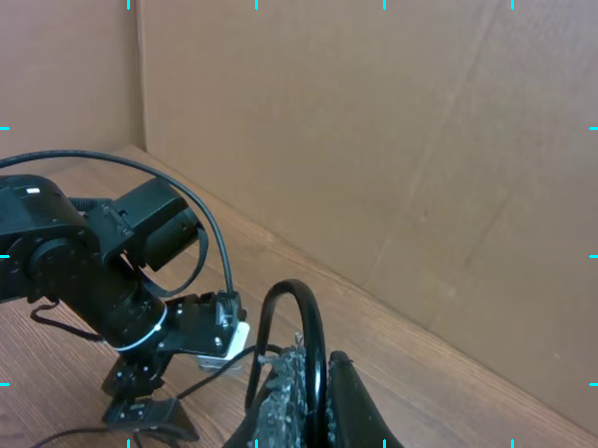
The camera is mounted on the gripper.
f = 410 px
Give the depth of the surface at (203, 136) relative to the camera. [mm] 920mm
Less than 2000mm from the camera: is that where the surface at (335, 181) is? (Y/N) Y
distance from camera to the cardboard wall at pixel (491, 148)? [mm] 555mm
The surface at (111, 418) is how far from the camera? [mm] 366mm
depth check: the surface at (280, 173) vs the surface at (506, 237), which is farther The surface at (280, 173)
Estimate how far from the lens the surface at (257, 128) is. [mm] 812mm
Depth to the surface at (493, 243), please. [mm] 616mm
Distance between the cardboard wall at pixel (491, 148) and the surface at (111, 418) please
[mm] 553mm
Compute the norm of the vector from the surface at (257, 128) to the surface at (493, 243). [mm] 488mm
